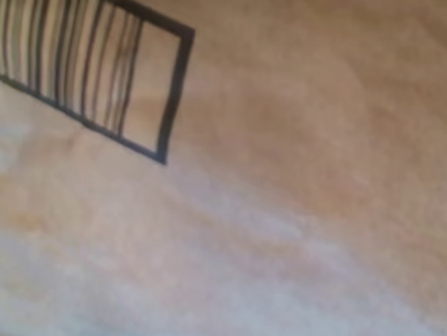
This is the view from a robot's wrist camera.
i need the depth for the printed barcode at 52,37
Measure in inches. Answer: Close to 8.0 inches.
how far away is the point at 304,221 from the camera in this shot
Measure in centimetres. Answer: Depth: 19.3 centimetres.
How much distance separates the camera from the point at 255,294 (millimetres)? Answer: Roughly 218 millimetres.
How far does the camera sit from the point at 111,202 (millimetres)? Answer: 229 millimetres, roughly.
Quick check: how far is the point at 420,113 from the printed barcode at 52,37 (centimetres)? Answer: Straight line: 9.2 centimetres.
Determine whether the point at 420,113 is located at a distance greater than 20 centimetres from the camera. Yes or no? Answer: No
